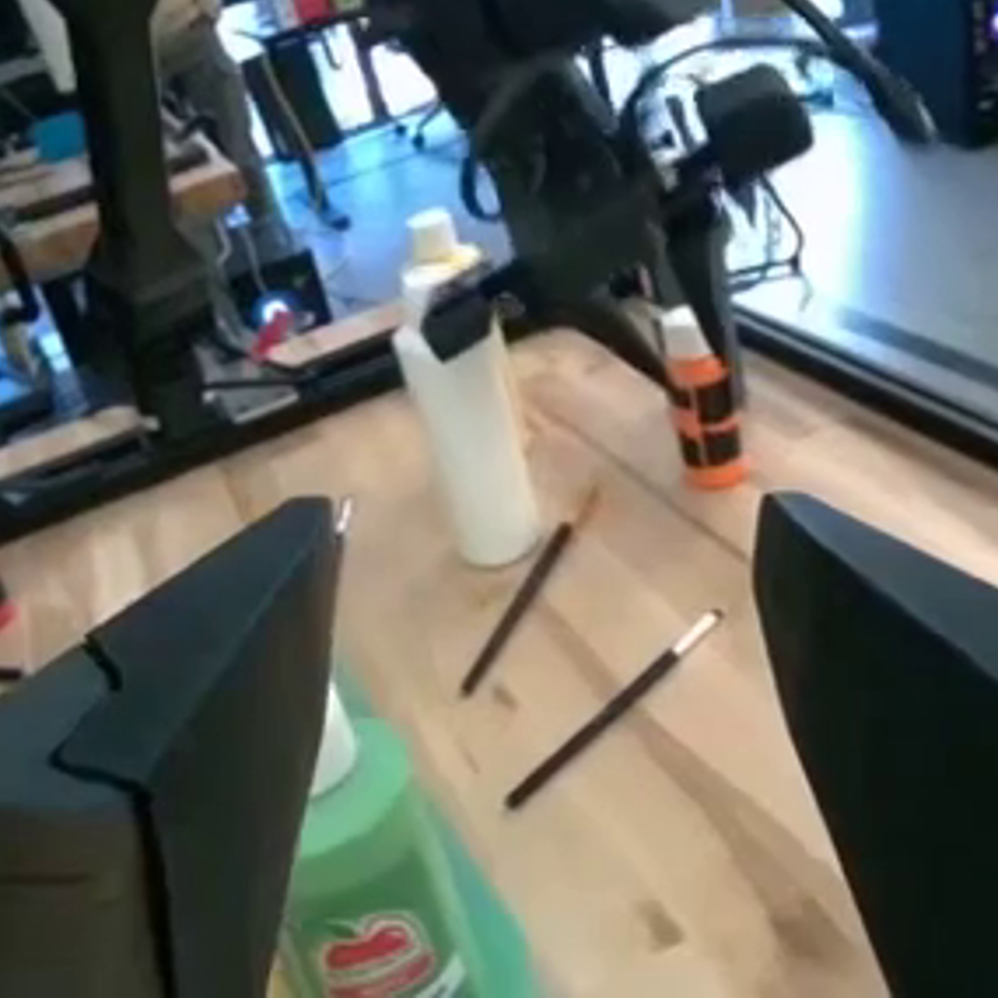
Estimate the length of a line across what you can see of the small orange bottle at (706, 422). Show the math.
Actual span ≈ 10.3 cm
Opposite edges: (684, 310), (720, 489)
Span in the image = √((720 − 684)² + (489 − 310)²) = 183 px
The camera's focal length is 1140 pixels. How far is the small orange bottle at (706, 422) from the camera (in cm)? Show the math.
Depth = focal length × actual span / span in the image = 1140 × 10.3 / 183 = 64.2 cm
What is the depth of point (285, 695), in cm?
8.4
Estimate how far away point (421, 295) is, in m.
0.57
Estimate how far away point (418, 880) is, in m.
0.30
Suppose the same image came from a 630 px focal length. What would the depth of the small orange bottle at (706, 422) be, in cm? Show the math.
Depth = focal length × actual span / span in the image = 630 × 10.3 / 183 = 35.5 cm
